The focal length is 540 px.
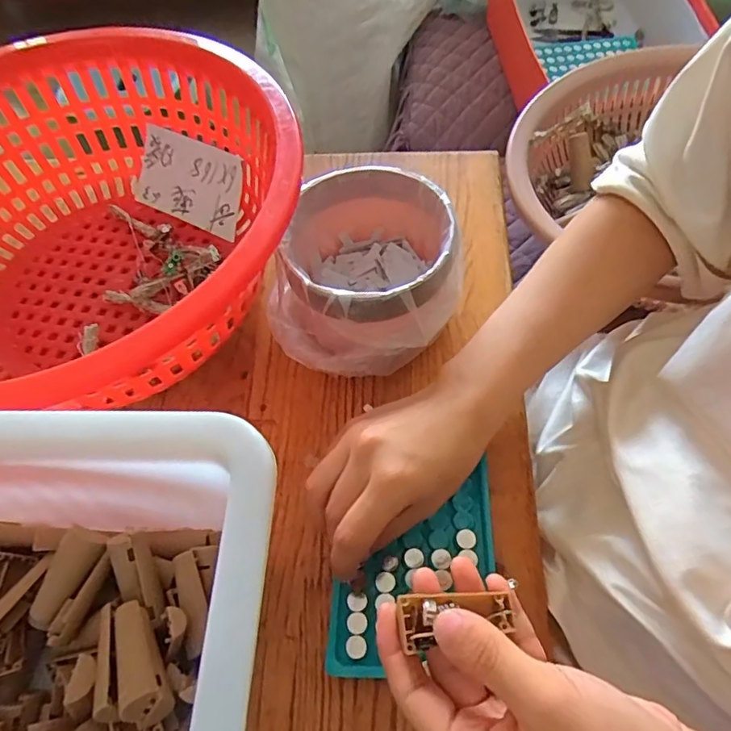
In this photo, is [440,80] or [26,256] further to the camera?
[440,80]

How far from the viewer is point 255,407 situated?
37.8 cm

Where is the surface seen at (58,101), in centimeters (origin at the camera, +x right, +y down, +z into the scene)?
(-25.2, -21.7, 43.9)

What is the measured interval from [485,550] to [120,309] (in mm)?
320

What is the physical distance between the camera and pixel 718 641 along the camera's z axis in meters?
0.250

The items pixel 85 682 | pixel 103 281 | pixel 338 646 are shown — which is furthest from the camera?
pixel 103 281

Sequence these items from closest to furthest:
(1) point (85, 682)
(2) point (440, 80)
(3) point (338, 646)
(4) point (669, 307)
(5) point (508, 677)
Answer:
(5) point (508, 677), (1) point (85, 682), (3) point (338, 646), (4) point (669, 307), (2) point (440, 80)

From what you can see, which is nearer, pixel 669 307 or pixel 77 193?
pixel 669 307

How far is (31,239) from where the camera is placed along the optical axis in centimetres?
46.3

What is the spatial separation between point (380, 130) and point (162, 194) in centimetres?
50.0

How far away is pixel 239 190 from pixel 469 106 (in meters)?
0.411

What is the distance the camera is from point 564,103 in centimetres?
50.9

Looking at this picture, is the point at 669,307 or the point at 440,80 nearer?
the point at 669,307

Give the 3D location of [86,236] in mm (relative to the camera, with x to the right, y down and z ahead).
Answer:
(-240, -111, 461)

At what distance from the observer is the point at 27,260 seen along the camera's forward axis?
451mm

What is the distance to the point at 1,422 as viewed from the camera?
24.2cm

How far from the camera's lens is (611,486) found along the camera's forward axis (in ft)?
1.060

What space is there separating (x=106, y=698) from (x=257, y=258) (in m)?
0.220

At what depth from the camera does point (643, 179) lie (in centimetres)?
31.6

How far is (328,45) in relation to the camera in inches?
28.24

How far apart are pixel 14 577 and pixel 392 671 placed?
22.3 cm

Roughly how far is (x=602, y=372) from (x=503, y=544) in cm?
14.8

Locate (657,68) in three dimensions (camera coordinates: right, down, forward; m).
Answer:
(0.279, -0.285, 0.512)
